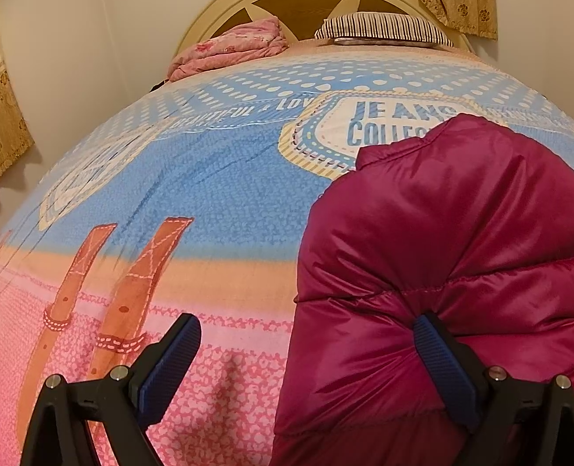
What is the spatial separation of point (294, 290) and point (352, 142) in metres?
0.193

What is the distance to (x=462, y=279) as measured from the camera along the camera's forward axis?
8.9 cm

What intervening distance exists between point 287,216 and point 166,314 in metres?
0.119

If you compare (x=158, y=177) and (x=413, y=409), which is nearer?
(x=413, y=409)

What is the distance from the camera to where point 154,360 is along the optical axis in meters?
0.074

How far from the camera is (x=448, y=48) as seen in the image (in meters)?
0.874

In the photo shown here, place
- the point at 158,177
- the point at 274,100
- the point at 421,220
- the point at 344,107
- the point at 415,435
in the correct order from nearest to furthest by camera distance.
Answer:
the point at 415,435 < the point at 421,220 < the point at 158,177 < the point at 344,107 < the point at 274,100

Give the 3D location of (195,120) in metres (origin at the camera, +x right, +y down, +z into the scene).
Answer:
(-0.171, -0.206, 0.454)

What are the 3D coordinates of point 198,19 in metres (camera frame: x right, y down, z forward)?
(-0.566, -1.300, 1.227)

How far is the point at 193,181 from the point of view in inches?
11.20

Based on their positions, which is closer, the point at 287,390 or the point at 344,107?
the point at 287,390

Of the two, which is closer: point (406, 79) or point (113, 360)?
point (113, 360)

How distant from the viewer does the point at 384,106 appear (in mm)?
359

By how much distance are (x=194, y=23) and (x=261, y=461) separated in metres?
1.898

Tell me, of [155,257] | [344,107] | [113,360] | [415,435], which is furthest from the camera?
[344,107]

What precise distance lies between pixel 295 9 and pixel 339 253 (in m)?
1.593

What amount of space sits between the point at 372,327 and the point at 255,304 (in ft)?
0.281

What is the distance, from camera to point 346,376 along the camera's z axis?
0.290 ft

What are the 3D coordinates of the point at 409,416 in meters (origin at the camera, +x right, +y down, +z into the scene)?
(0.041, 0.064, 0.072)

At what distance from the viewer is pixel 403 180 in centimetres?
9.7

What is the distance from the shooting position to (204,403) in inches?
4.88

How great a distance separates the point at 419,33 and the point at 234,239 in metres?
1.261

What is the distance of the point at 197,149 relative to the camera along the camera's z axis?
0.345 meters
